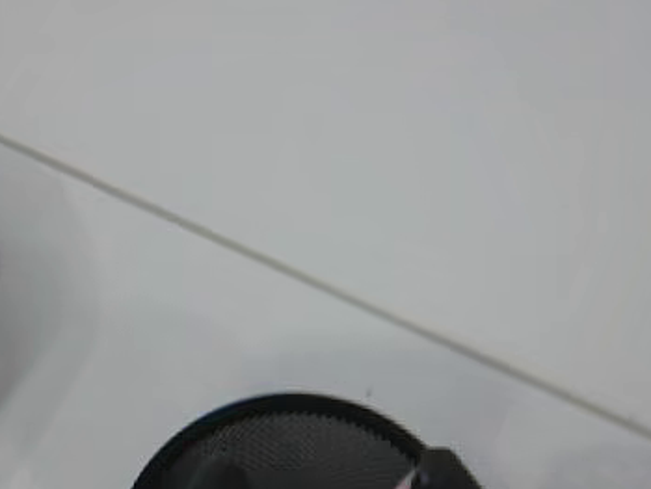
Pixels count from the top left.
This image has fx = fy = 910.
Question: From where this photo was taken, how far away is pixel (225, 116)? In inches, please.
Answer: About 16.9 inches

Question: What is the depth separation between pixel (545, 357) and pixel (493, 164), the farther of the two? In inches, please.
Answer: About 2.5 inches

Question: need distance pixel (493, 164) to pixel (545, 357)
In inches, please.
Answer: About 4.1 inches

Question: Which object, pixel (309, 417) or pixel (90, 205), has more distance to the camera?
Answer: Pixel (90, 205)

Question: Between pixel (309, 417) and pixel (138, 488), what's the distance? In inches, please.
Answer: About 1.7 inches

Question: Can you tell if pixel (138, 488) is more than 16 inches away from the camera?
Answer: No

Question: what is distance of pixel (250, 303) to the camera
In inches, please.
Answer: About 14.3 inches

